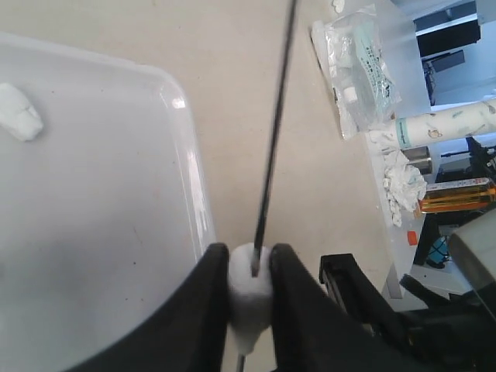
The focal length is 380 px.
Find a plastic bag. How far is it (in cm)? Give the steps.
Position in the image: (346, 43)
Edges: (341, 18), (373, 127)
Apparent span = sqrt((373 - 341)^2 + (127 - 18)^2) = 114 px
Physical span: about 21.2 cm
Depth = focal length * physical span / apparent span = 380 * 21.2 / 114 = 70.7 cm
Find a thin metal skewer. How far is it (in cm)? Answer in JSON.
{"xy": [290, 26], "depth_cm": 53.3}
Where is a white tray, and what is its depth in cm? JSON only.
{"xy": [105, 218], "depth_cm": 23.3}
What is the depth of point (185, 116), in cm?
30.5
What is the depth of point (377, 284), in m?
0.679
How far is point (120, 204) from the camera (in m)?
0.244
